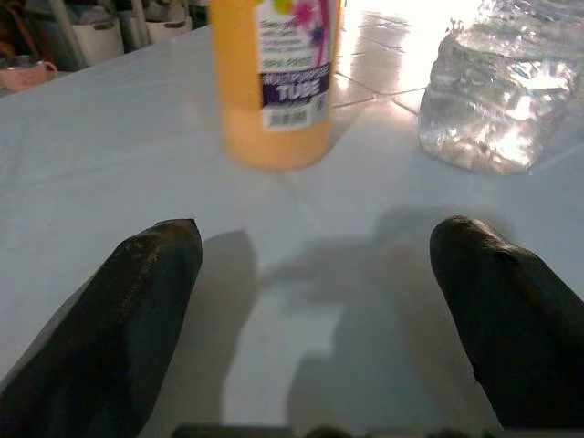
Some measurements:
Measure the straight-line distance from point (123,166) to point (542,310). Use centimeters. No need to be exact. Tell me briefly.
=> It's about 17cm.
From the camera, how far is point (542,310)? Use centimeters. No need to be exact. Tell me briefly.
=> It's 6cm away.
How far from the camera would you say point (360,172) is? Use centimeters. No need to be exact. Tell me briefly.
=> Around 17cm.
how far away is point (418,174) from the camera in this shot
Use centimeters. No need to be exact. Tell me briefly.
=> About 17cm.
Point (123,166) — depth? Use centimeters. No need to be exact. Tell me briefly.
=> Roughly 17cm from the viewpoint.
What's the straight distance from point (73,173) over to point (560,205)? Use centimeters. No need to be exact. Tell me briefly.
=> Straight line: 21cm.
how far away is point (560,205) from the camera in this shot
Use centimeters. No need to be exact. Tell me briefly.
=> The camera is 16cm from point (560,205).
